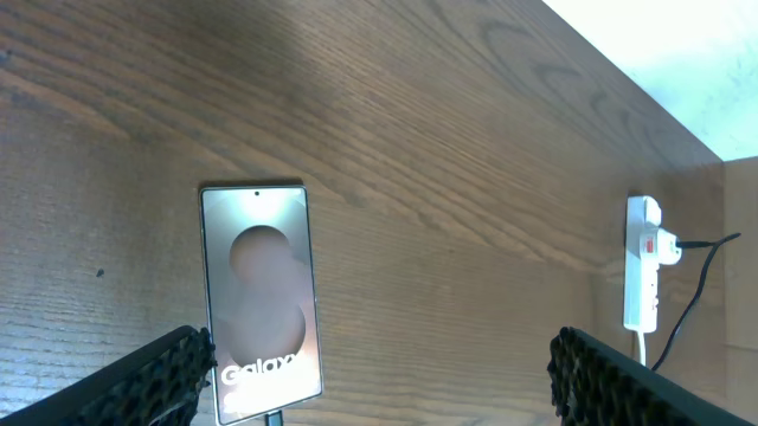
Question: Where's the phone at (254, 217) relative to the claw, left or right?
Answer: left

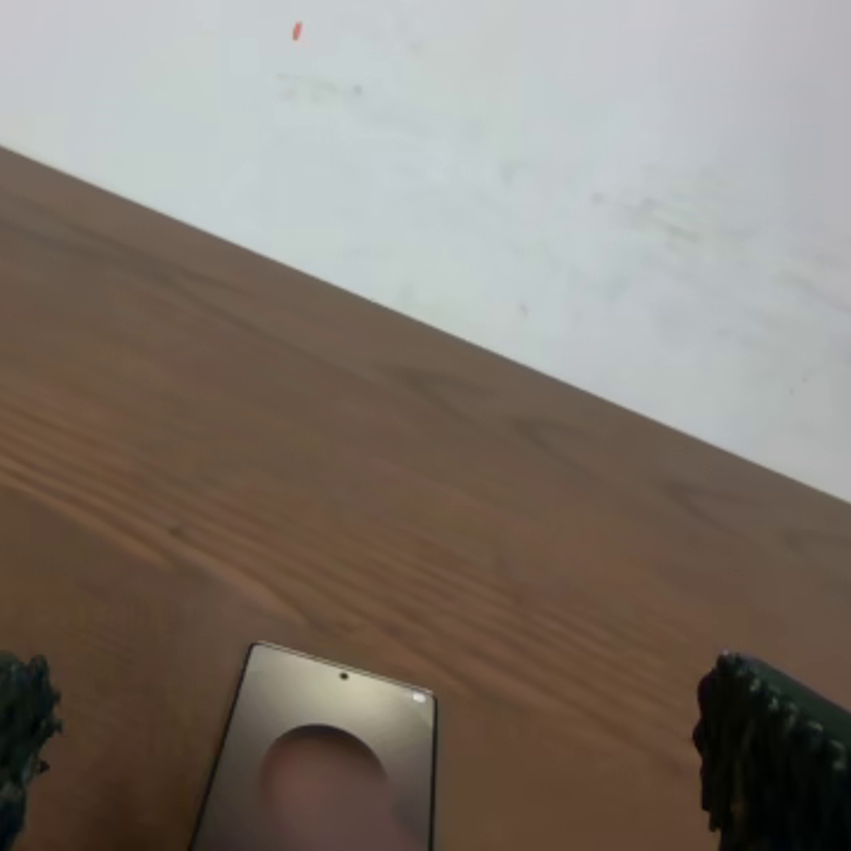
Question: Where's the phone relative to the claw, left or right?
Answer: left

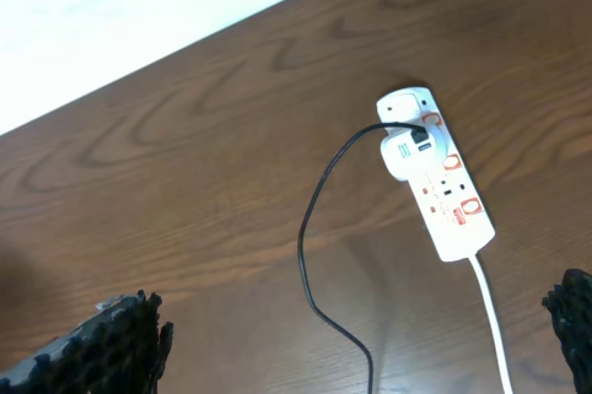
Question: Where's the white power-strip socket at (450, 203) relative to the claw, left or right?
Answer: right

